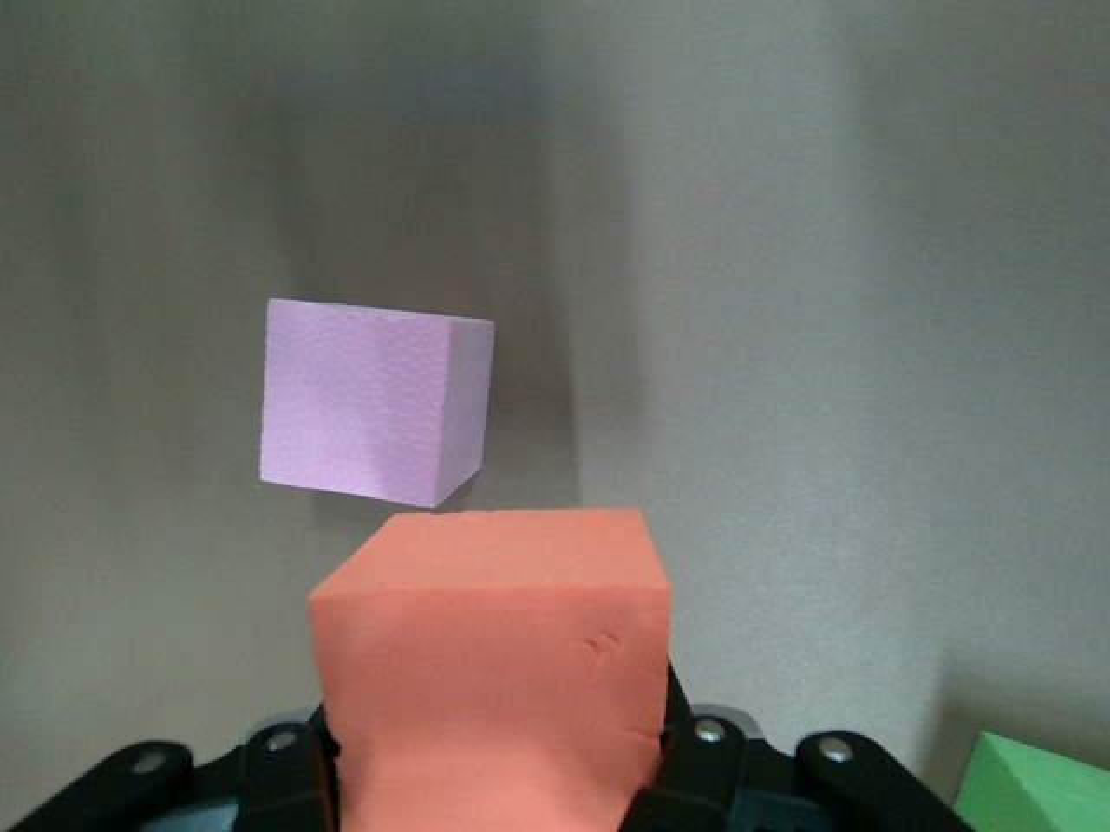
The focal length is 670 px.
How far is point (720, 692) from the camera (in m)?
0.269
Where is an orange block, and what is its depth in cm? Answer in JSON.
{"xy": [495, 659], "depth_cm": 11.3}
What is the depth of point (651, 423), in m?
0.259
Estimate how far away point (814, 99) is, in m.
0.235
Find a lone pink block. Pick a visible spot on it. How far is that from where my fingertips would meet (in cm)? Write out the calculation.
Where the fingertips would meet: pixel (514, 663), depth ~ 16.4 cm
Lone pink block: pixel (373, 399), depth ~ 20.7 cm
Forward = object depth - fingertip depth = 20.7 - 16.4 = 4.3 cm
Right of the fingertips ~ -4.6 cm
Down from the fingertips ~ -6.6 cm
Straight-line distance = sqrt(forward**2 + right**2 + down**2) = sqrt(4.3**2 + (-4.6)**2 + (-6.6)**2) = 9.1 cm
